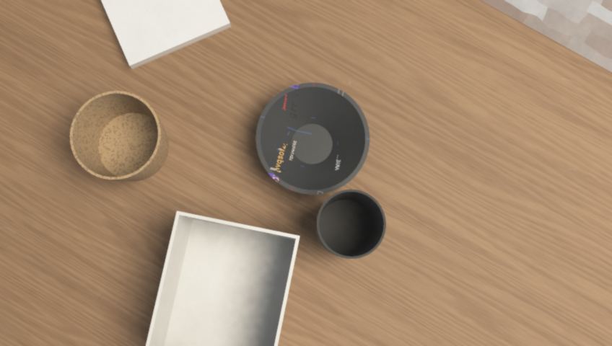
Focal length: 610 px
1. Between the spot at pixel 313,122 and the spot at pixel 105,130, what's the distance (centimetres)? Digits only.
18.3
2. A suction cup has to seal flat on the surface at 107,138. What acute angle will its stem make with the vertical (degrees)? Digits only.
0
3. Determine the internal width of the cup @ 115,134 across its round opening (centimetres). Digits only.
6.7
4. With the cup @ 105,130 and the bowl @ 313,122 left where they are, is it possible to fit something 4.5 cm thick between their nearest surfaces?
Yes.
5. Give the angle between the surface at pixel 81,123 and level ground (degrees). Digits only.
86
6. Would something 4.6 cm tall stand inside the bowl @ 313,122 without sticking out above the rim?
No.
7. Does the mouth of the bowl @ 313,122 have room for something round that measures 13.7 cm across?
No.
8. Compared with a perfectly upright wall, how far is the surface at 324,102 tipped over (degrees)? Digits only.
42
